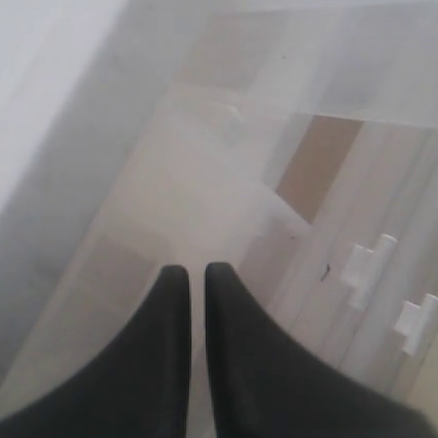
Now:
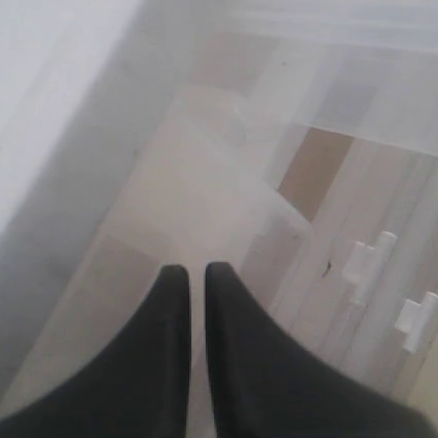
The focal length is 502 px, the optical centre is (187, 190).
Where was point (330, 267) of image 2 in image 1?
[328, 270]
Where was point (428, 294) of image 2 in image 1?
[427, 296]
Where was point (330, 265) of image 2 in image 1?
[328, 268]
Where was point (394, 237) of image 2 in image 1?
[394, 240]
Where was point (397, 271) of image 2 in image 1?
[397, 273]
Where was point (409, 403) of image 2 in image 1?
[409, 405]
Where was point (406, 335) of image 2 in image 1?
[406, 337]
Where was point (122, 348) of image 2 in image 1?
on the gripper
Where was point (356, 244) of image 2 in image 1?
[356, 246]
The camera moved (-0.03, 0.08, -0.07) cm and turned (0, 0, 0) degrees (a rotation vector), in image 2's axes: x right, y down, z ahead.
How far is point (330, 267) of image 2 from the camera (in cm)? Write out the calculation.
Match in image 1: (328, 270)
Lens distortion: small
Corrected for the turn = (328, 270) rotated by (0, 0, 0) degrees = (328, 270)
Disparity in y = 270 - 267 = 3 px, too small to triangulate
Depth ~ 19.0 cm
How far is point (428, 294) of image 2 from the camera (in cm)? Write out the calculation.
Match in image 1: (427, 296)
Lens distortion: small
Corrected for the turn = (427, 296) rotated by (0, 0, 0) degrees = (427, 296)
Disparity in y = 296 - 294 = 2 px, too small to triangulate
Depth ~ 24.8 cm
